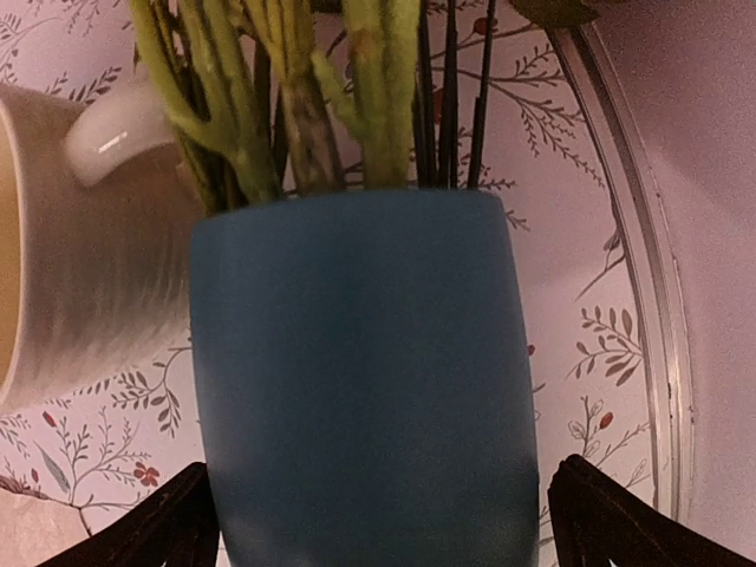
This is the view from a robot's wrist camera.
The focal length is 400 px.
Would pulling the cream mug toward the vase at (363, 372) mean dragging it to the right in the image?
yes
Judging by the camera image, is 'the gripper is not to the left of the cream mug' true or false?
true
